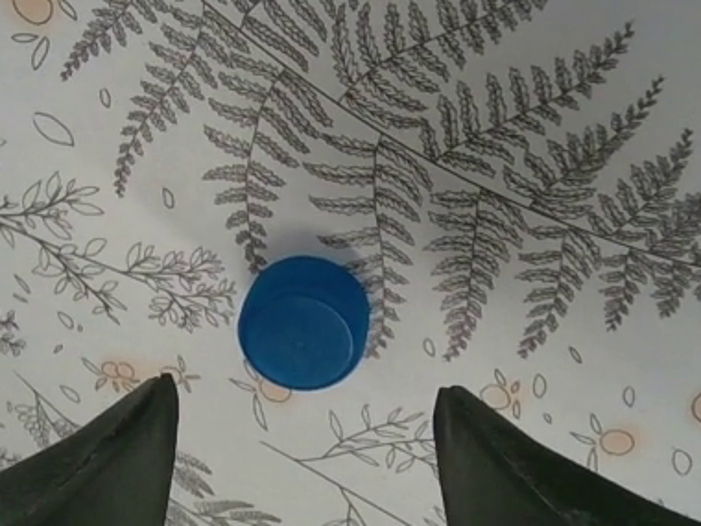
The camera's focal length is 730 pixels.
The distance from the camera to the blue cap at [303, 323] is 0.161 m.
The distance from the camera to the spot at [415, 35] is 0.150 m.
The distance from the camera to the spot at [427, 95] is 0.154 m.
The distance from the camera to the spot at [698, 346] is 0.174 m.
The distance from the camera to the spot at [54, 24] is 0.154 m.
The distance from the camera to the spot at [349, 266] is 0.172 m.
